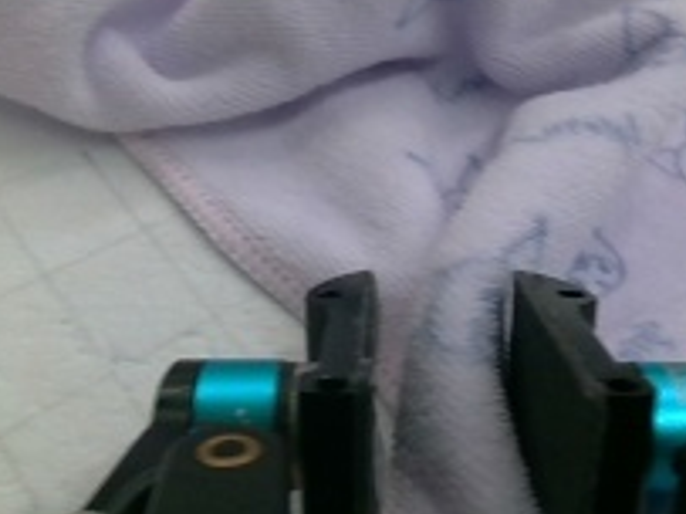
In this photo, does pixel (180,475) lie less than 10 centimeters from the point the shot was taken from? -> Yep.
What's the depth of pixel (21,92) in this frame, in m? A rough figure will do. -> 0.15 meters, roughly.
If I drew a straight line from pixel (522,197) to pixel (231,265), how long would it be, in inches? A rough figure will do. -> That's roughly 2 inches.
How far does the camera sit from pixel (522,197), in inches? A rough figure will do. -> The camera is 5 inches from pixel (522,197).
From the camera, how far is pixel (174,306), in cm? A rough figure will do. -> Roughly 13 centimeters.
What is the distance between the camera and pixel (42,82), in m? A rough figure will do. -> Estimated at 0.14 meters.
